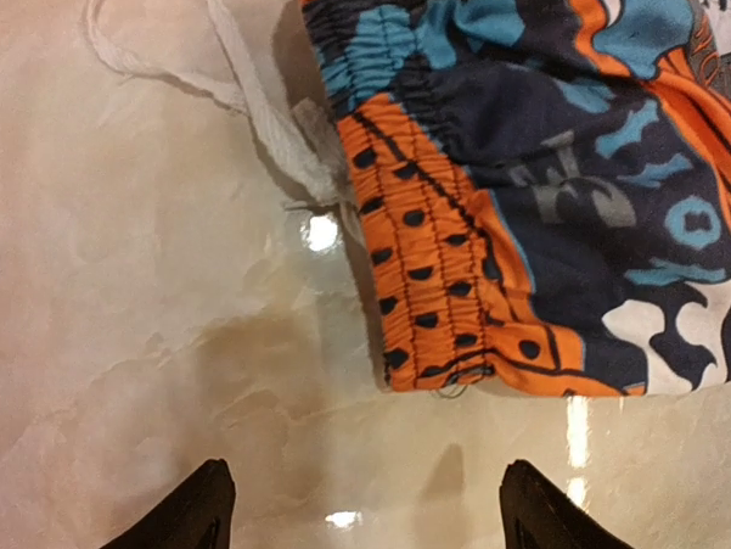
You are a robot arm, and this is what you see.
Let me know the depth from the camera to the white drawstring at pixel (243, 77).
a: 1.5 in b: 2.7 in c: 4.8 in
c: 4.8 in
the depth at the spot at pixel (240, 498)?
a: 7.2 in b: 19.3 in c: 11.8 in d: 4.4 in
d: 4.4 in
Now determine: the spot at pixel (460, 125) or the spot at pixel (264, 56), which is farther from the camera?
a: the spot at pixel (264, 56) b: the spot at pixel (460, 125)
a: the spot at pixel (264, 56)
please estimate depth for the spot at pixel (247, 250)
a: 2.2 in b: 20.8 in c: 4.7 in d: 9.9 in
c: 4.7 in
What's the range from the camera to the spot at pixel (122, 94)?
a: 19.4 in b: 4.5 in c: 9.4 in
b: 4.5 in
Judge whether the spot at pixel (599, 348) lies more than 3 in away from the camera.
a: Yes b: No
a: Yes
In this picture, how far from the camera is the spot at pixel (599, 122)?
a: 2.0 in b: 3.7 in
b: 3.7 in
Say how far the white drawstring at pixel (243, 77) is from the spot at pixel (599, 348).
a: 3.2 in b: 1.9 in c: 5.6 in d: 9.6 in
c: 5.6 in
